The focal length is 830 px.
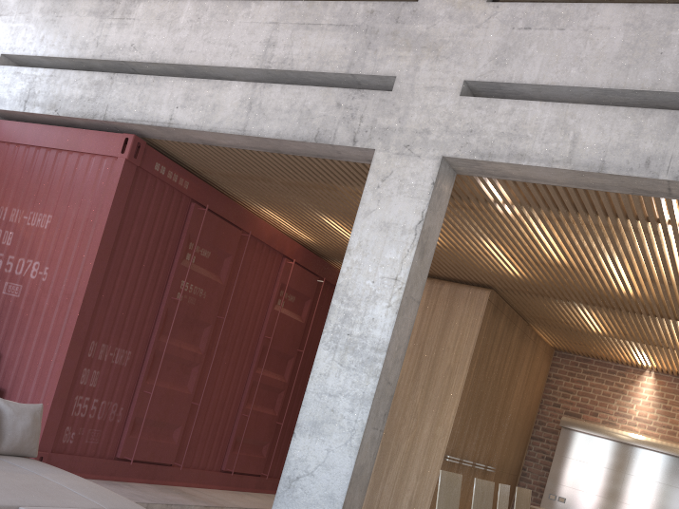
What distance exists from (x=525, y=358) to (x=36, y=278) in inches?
268

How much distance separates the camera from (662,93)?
18.0ft

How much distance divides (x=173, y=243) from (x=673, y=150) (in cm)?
468

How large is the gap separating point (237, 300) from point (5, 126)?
9.63 feet

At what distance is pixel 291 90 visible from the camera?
6.70 m

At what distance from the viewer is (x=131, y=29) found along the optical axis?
25.2ft

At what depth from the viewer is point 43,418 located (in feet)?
23.0

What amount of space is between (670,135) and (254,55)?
3.28 meters

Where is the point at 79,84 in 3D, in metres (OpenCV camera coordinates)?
(-2.37, -1.54, 7.78)

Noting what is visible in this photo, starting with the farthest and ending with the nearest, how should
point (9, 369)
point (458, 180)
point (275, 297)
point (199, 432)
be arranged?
point (275, 297)
point (199, 432)
point (9, 369)
point (458, 180)

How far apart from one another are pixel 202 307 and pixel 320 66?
308 cm

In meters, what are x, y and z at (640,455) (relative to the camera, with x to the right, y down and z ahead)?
(4.28, 2.85, 11.72)

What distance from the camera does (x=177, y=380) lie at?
334 inches

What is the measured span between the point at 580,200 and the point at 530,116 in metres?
0.79

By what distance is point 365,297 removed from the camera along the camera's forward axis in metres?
5.90

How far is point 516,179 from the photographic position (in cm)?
602

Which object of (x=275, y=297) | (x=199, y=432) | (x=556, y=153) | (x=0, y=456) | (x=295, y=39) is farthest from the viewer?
(x=275, y=297)

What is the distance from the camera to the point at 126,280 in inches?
302

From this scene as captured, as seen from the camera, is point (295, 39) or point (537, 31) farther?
point (295, 39)

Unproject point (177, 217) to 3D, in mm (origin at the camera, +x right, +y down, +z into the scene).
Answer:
(-1581, -350, 8177)

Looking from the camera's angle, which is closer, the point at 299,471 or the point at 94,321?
the point at 299,471

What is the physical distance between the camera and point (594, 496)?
11.8 meters

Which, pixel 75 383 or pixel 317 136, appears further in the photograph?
pixel 75 383
